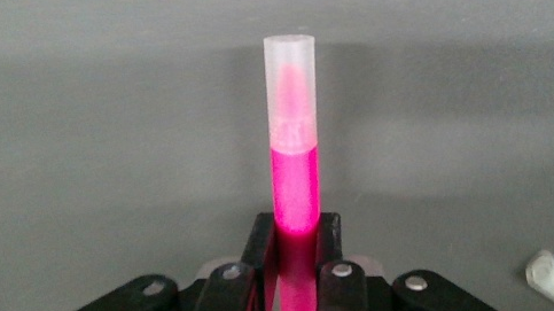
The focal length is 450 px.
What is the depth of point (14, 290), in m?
0.20
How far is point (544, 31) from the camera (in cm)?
17.2
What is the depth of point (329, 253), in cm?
13.3
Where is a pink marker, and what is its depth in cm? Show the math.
Location: (289, 54)
Endpoints: (273, 199), (319, 197)
Span in pixels = sqrt((319 - 273)**2 + (199 - 197)**2) = 46 px
Physical span ~ 1.5 cm
Distance = focal length * physical span / span in pixels = 450 * 1.5 / 46 = 14.7 cm
